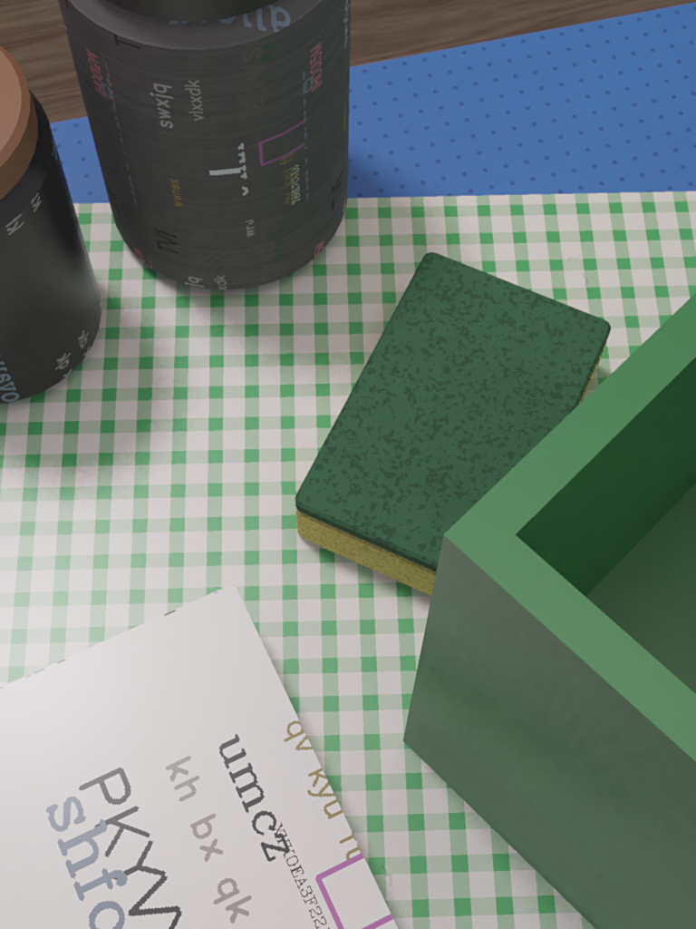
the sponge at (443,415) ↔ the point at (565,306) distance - 5.9 cm
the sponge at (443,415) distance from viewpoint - 42.7 cm
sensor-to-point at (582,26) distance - 53.7 cm
